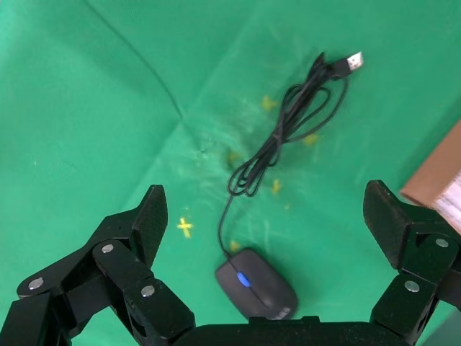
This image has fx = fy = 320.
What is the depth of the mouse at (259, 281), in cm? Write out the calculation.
Real span ≈ 6.2 cm
Opposite edges: (235, 306), (274, 267)
Span in pixels = √((274 − 235)² + (306 − 267)²) = 55 px
Depth = focal length × real span / span in pixels = 320 × 6.2 / 55 = 36.1 cm
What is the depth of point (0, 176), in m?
0.28
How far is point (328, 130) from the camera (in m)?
0.32
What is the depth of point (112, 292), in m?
0.10
